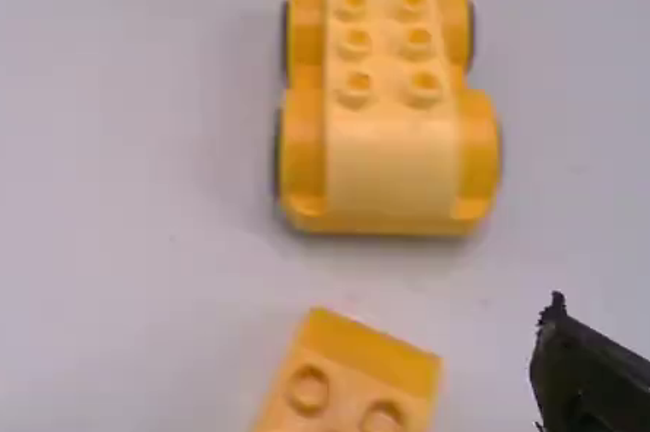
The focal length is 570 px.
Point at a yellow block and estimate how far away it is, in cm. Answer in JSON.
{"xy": [387, 139], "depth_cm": 13.7}
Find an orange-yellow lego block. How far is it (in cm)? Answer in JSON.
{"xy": [345, 419], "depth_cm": 11.7}
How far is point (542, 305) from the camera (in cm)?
14.8
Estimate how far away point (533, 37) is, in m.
0.207
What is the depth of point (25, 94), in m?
0.210
